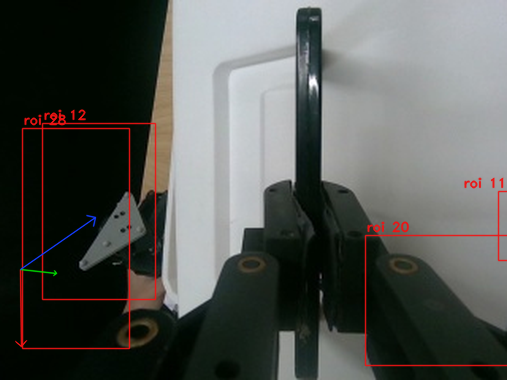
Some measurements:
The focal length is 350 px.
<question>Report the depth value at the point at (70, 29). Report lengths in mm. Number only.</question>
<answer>929</answer>
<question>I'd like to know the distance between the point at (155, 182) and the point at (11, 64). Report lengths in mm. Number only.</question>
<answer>610</answer>
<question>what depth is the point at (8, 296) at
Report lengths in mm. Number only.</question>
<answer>996</answer>
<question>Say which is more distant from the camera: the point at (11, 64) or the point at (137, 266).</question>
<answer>point at (11, 64)</answer>
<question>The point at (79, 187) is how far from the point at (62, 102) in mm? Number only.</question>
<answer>246</answer>
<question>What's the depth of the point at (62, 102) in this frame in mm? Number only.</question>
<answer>969</answer>
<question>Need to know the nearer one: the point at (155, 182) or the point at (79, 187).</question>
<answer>point at (155, 182)</answer>
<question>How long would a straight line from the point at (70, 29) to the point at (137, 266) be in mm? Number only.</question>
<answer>812</answer>
